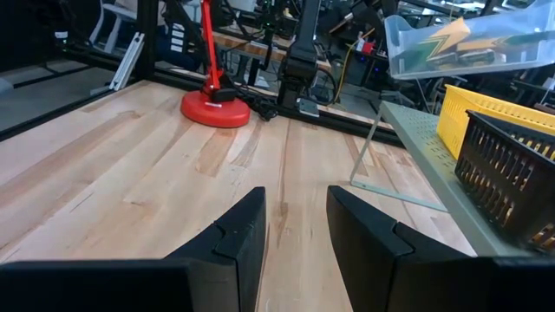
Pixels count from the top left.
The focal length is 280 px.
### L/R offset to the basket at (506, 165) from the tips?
right by 0.130 meters

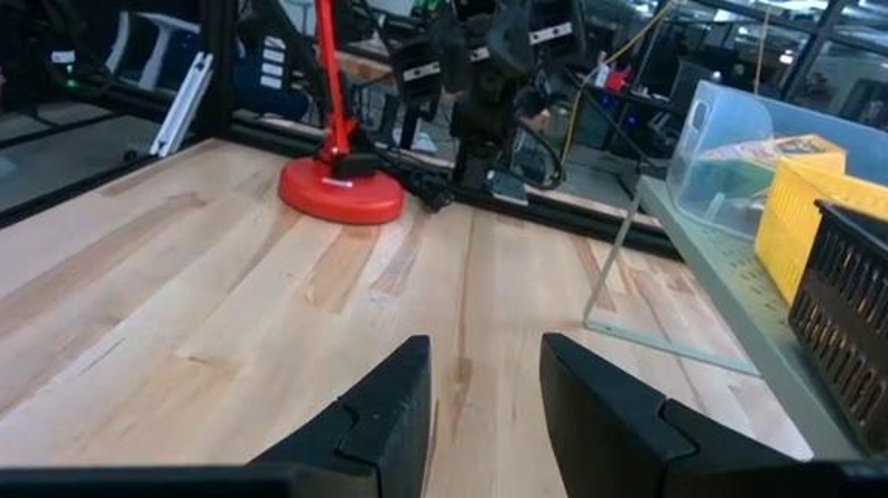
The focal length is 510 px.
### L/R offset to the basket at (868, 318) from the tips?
right by 0.128 meters

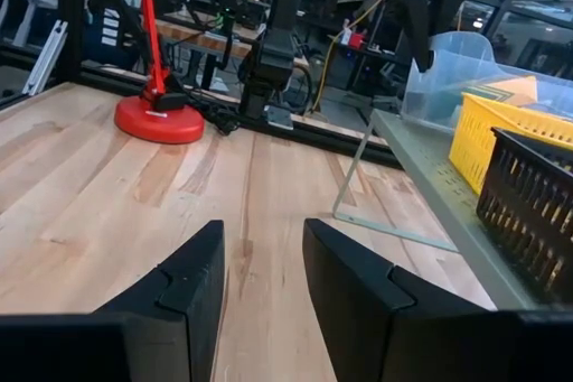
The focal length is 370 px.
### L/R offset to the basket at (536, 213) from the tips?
right by 0.126 meters

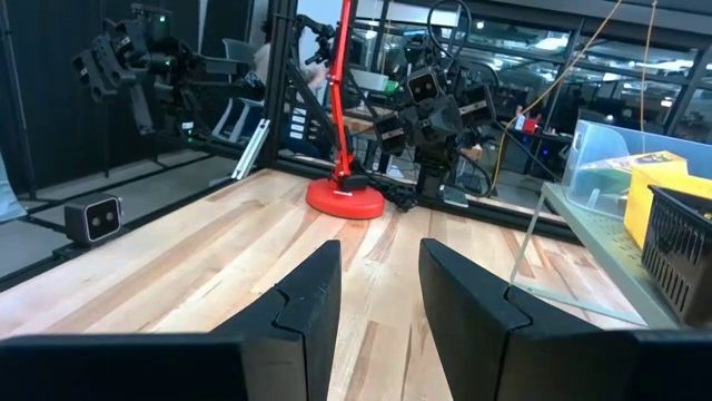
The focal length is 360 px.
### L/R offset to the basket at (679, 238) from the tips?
right by 0.165 meters

